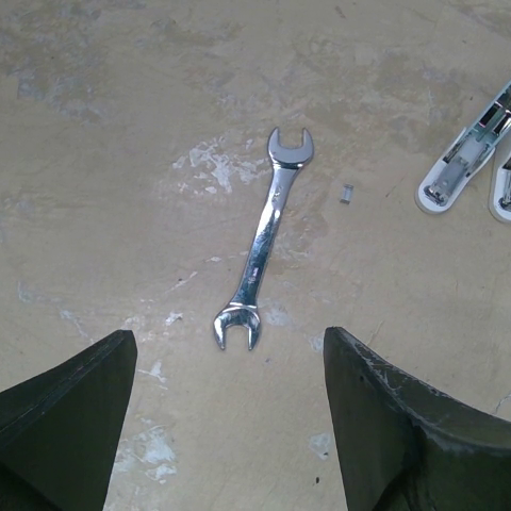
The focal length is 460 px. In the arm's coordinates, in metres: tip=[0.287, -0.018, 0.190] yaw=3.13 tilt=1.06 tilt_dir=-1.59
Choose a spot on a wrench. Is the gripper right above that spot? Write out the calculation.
Wrench: at (238, 314)
Spot straight below the gripper: (237, 353)
Gap right in the picture ≈ 0.002 m
Gap up in the picture ≈ 0.027 m
Picture right, in the arm's axes = (cos(yaw), sin(yaw)) = (cos(3.13), sin(3.13)) = (-1.000, 0.012)
Picture up, in the arm's axes = (-sin(yaw), cos(yaw)) = (-0.012, -1.000)
Move = gap right × picture right + gap up × picture up = 0.002 × (-1.000, 0.012) + 0.027 × (-0.012, -1.000) = (-0.002, -0.027) m
Goal = tip + move = (0.287, -0.018) + (-0.002, -0.027) = (0.285, -0.045) m
Length of the move = √((-0.002)² + (-0.027)²) = 0.027 m
Lined up (within 0.02 m)? 0.027 ≥ 0.02, so no
